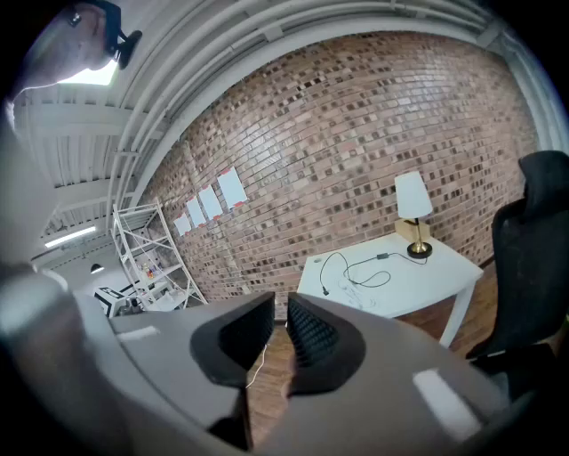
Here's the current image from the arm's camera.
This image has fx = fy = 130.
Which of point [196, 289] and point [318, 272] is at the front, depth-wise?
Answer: point [318, 272]
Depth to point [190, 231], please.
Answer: Its depth is about 4.5 ft.
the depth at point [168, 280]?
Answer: I'd say 6.2 ft.
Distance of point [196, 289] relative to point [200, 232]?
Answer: That's roughly 3.0 ft.
